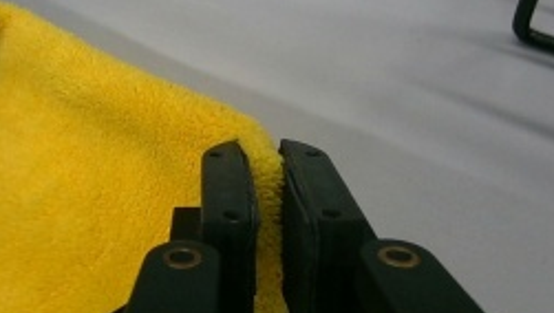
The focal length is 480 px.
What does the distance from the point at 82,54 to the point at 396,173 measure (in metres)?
0.098

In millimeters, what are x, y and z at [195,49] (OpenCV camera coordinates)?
(-29, -38, 167)

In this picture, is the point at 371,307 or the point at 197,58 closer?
the point at 371,307

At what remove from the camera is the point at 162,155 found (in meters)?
0.117

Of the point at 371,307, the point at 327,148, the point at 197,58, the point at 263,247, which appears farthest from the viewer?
the point at 197,58

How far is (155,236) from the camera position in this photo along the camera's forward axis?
11.1 centimetres

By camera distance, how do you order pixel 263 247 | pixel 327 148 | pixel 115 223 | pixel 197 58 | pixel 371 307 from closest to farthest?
pixel 371 307 < pixel 263 247 < pixel 115 223 < pixel 327 148 < pixel 197 58

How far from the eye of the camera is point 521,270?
11.8cm

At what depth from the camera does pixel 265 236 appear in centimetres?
9.6

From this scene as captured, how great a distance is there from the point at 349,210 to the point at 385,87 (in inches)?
3.02

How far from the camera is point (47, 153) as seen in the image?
137 mm

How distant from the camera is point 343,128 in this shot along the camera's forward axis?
143 mm

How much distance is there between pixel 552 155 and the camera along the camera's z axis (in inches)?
5.10

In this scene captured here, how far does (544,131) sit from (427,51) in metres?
0.039

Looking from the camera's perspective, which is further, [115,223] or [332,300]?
[115,223]

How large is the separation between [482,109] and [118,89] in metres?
0.100

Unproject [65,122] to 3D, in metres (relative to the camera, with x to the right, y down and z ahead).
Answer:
(-0.065, -0.010, 0.139)

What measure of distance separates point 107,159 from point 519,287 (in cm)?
10.6

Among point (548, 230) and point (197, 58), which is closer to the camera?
point (548, 230)

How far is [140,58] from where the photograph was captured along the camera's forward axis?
0.170 meters

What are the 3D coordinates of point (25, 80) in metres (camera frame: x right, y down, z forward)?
(-0.083, -0.025, 0.149)

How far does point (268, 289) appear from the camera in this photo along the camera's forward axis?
9.7 cm

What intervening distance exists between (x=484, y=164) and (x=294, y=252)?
6.9 centimetres
